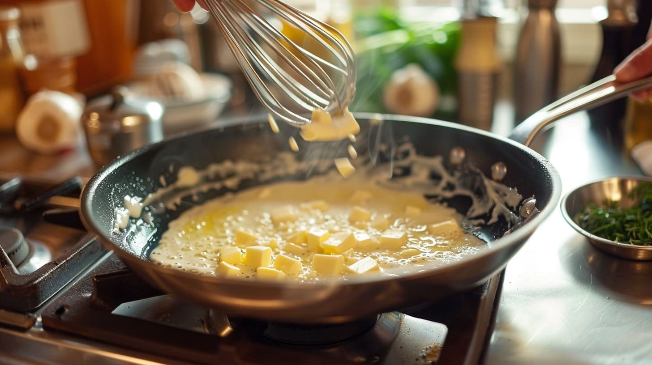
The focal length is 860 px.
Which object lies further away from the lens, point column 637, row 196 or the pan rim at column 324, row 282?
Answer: Point column 637, row 196.
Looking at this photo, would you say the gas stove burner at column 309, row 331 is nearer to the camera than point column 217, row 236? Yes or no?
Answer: Yes.
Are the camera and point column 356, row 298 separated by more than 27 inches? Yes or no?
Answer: No.
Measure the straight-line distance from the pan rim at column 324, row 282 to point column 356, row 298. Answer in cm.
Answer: 2.1 centimeters.
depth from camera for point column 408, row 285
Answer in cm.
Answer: 46.5 centimeters.
